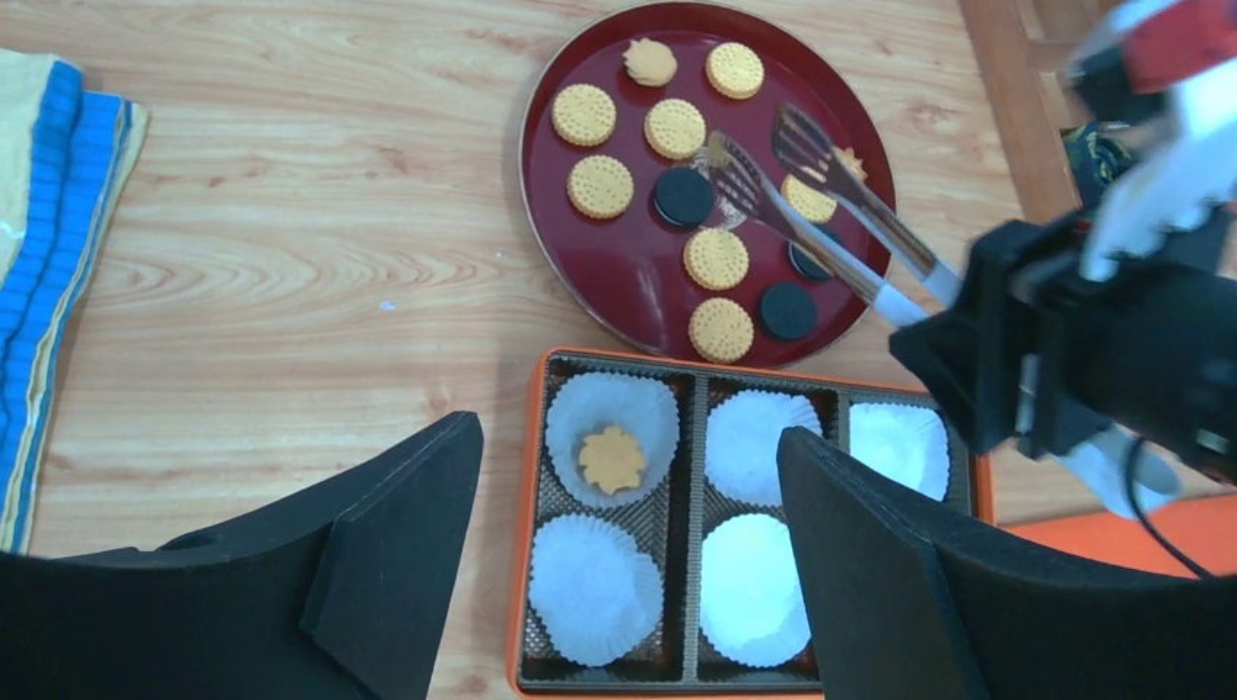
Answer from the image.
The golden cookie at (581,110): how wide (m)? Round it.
Roughly 0.05 m.
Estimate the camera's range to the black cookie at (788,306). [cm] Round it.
Maybe 47 cm.
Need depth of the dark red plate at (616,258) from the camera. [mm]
Looks like 459 mm.
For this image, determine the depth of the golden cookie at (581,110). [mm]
The depth is 466 mm.
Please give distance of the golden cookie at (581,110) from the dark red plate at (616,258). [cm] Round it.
Just about 11 cm.
